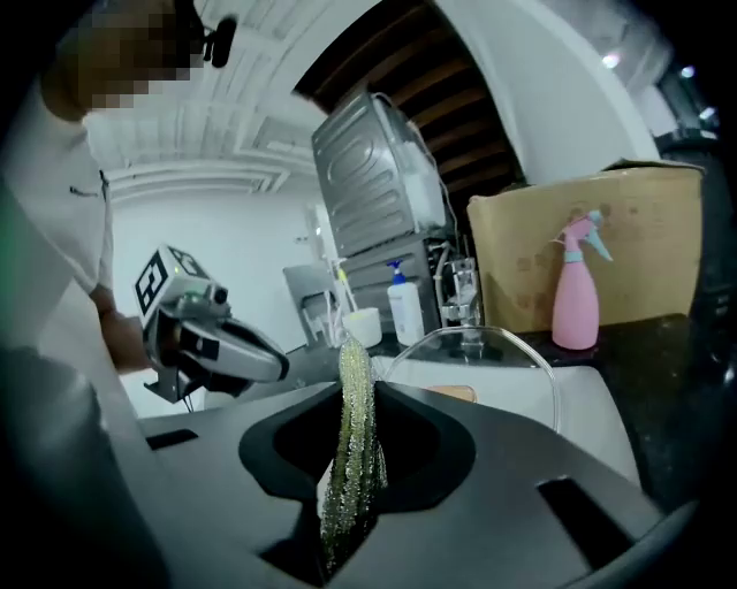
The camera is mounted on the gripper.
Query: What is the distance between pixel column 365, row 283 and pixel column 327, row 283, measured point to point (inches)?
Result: 62
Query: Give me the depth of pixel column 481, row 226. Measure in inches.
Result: 12
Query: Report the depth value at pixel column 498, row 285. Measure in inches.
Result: 12
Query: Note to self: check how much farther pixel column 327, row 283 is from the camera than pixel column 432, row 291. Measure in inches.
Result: 66
